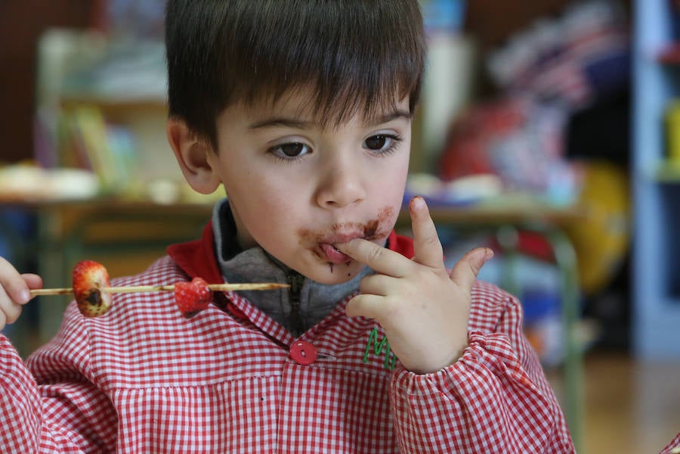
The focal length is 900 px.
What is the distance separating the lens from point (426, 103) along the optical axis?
3.87m

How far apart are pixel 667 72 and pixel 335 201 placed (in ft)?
10.2

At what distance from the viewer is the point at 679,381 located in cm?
305

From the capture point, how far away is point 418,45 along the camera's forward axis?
91 centimetres

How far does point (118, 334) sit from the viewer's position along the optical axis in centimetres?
94

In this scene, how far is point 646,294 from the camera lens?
354cm

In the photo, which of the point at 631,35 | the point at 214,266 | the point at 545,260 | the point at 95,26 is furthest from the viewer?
the point at 95,26

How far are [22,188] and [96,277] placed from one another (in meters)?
1.64

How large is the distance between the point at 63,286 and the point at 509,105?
202 centimetres

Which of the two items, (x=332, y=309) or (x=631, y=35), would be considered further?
(x=631, y=35)

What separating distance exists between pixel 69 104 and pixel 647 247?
2.51 metres

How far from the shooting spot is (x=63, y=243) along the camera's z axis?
246 cm

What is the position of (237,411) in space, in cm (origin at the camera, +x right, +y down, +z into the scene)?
(-10, 18, 89)

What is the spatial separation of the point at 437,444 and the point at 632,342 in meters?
2.99

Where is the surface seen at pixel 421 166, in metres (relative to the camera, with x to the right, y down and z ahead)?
(0.35, -0.26, 3.91)

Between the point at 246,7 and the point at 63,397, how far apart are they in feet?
1.41

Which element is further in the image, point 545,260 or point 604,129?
point 604,129

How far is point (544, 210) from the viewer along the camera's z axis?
6.64 ft

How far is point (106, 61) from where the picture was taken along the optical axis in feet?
12.9

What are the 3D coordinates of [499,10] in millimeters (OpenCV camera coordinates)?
(747, -1014, 4219)

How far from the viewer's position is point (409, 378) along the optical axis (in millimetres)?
806

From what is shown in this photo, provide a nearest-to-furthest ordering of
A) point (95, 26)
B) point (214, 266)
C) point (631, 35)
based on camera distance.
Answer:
point (214, 266), point (631, 35), point (95, 26)

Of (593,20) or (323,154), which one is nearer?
(323,154)
